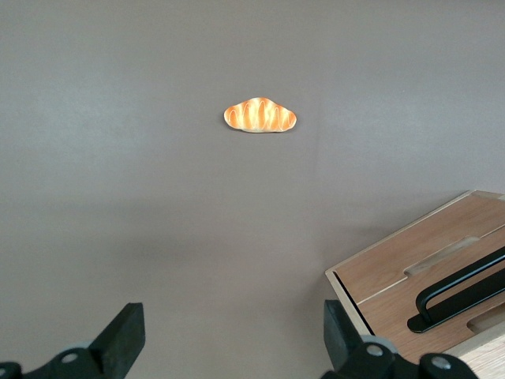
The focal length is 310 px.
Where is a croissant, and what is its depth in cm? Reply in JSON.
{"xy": [260, 116], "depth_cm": 56.3}
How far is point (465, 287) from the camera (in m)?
0.371
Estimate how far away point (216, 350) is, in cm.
65.2
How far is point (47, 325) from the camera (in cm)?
65.2
